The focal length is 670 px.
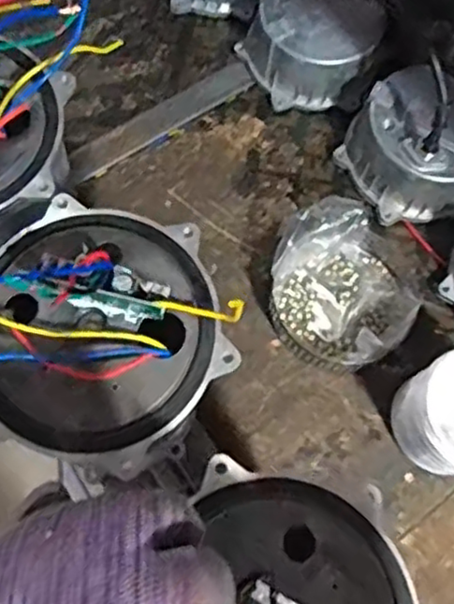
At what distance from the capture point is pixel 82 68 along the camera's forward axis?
28.77 inches

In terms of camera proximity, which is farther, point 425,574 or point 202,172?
point 202,172

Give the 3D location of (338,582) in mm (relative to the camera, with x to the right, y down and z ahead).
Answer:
(57, 144, 363)

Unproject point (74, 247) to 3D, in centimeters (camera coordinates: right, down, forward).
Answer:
(-9.4, -3.4, 40.6)

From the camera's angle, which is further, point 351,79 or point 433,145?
point 351,79

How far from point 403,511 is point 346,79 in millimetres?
428

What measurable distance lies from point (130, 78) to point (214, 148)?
132 millimetres

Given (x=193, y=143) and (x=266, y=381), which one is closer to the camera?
(x=266, y=381)

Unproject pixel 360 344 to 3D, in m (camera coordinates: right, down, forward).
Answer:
(0.119, 0.037, 0.605)

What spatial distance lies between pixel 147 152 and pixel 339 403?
32.7cm

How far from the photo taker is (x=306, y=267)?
668 millimetres

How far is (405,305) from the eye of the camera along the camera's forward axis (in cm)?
65.5

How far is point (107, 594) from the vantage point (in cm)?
22.6

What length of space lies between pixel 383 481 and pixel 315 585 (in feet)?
0.919

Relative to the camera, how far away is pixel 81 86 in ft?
2.402

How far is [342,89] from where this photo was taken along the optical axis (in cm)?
70.0

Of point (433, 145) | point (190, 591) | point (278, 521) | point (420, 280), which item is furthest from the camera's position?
point (420, 280)

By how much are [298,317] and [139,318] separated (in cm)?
28.8

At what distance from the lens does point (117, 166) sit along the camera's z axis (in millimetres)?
700

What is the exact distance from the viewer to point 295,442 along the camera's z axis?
0.633m

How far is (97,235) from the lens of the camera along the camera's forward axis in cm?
41.1

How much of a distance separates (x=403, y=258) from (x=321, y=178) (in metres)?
0.121

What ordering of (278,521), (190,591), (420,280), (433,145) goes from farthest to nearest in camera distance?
(420,280) > (433,145) > (278,521) > (190,591)
